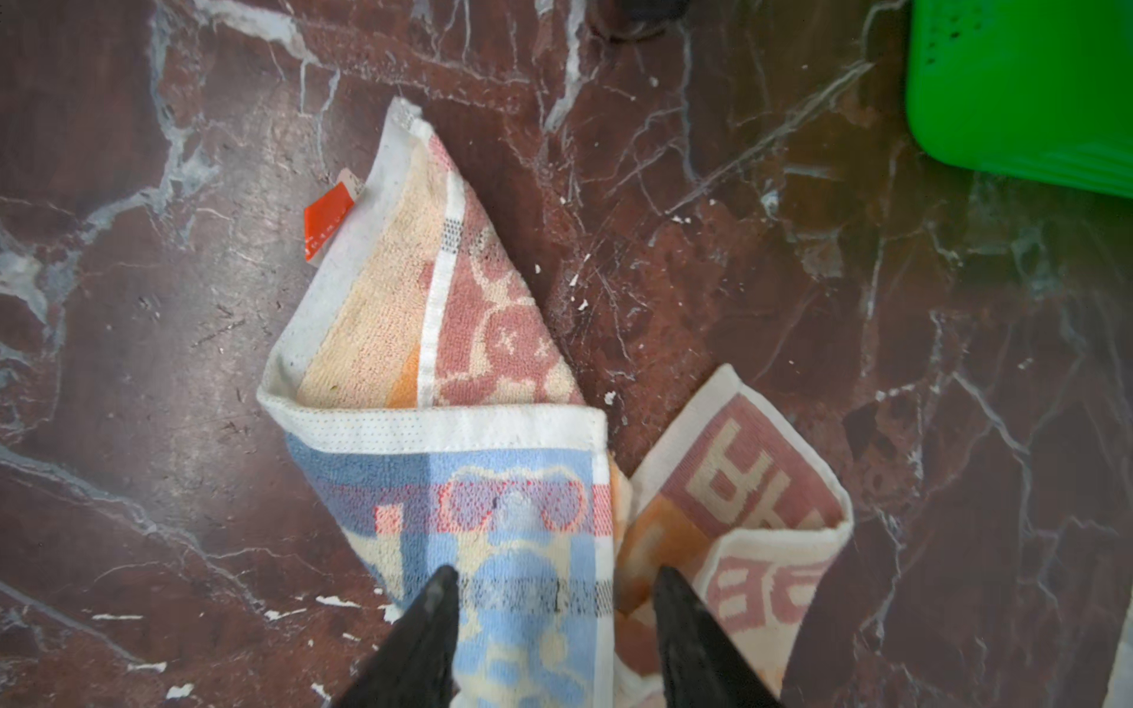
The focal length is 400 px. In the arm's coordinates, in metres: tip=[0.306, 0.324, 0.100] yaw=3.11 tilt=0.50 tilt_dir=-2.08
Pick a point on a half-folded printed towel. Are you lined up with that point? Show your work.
Half-folded printed towel: pixel (441, 319)
Where the gripper would land: (512, 501)
Gap right in the image: about -0.024 m
Gap up in the image: about 0.061 m
Image right, in the arm's axes = (cos(yaw), sin(yaw)) = (cos(3.11), sin(3.11)) = (-1.000, 0.032)
Image up, in the arm's axes = (-sin(yaw), cos(yaw)) = (-0.032, -1.000)
Move = gap right * image right + gap up * image up = -0.024 * (-1.000, 0.032) + 0.061 * (-0.032, -1.000) = (0.022, -0.062) m
Goal = tip + move = (0.306, 0.324) + (0.022, -0.062) = (0.328, 0.262) m
Length of the move = sqrt(0.022^2 + (-0.062)^2) = 0.066 m
Lined up (within 0.02 m)? 0.066 >= 0.02, so no
